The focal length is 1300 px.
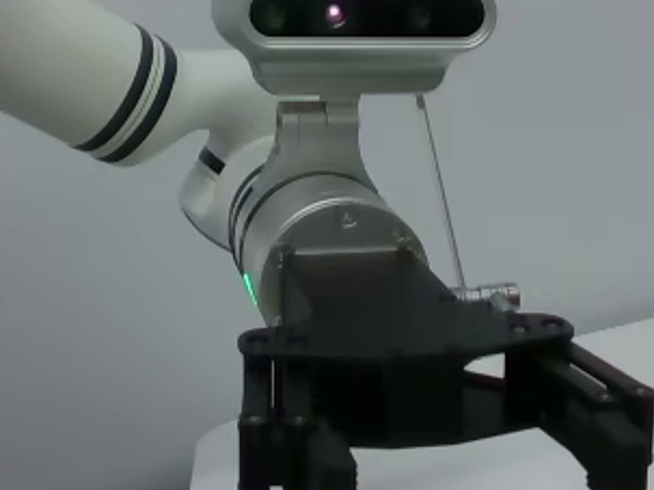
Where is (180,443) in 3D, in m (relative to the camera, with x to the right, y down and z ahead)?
(-0.099, 0.134, 0.902)

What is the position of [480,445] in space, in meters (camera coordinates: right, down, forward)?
(0.085, 0.110, 0.729)

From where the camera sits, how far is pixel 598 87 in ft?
2.888

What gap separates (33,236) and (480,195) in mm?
299

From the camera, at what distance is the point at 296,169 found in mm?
501

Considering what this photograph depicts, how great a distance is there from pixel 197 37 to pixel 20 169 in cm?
14.3

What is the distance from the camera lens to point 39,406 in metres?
0.889

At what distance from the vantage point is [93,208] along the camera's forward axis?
2.841 feet

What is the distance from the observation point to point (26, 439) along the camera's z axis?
0.893 meters

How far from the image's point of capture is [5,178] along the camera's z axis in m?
0.857

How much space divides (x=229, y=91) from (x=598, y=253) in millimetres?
408

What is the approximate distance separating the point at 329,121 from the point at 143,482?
473mm

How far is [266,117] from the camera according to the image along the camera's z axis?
0.585 meters

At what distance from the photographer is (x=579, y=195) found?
0.893 m

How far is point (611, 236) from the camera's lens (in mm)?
901

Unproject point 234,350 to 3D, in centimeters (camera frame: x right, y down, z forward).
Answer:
(-6.3, 7.1, 89.2)
